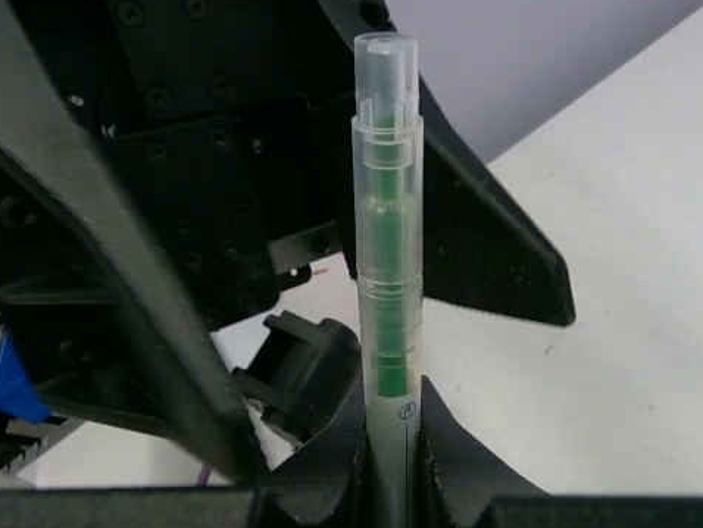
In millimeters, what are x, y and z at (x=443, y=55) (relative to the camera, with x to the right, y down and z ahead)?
(101, -226, 637)

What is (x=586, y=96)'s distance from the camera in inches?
25.14

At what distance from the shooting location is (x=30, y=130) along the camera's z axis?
0.097 m

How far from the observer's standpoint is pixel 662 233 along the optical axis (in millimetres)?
465

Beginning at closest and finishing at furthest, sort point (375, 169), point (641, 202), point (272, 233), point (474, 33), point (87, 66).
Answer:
point (375, 169) < point (87, 66) < point (272, 233) < point (641, 202) < point (474, 33)

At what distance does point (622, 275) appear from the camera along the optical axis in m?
0.461

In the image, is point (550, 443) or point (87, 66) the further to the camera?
point (550, 443)

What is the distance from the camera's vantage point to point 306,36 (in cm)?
14.1

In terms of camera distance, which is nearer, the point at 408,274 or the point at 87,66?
the point at 408,274

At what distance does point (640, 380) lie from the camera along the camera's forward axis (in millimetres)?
396

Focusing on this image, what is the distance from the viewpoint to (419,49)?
628mm

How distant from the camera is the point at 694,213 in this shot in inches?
18.06

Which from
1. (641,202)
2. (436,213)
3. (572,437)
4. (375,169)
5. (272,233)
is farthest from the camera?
(641,202)

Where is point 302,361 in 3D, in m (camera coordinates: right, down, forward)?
(-0.034, 0.068, 0.404)

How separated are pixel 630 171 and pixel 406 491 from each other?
20.14 inches

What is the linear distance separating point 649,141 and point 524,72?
0.610 feet

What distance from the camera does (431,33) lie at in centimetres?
62.2

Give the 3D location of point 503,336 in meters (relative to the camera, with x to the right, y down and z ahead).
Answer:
(0.133, 0.063, 0.493)

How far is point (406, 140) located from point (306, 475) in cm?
4.8

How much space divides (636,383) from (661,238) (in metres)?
0.136

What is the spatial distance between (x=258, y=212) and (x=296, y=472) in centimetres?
8.2

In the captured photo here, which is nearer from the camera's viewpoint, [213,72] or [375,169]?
[375,169]

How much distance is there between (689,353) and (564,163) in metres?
0.262
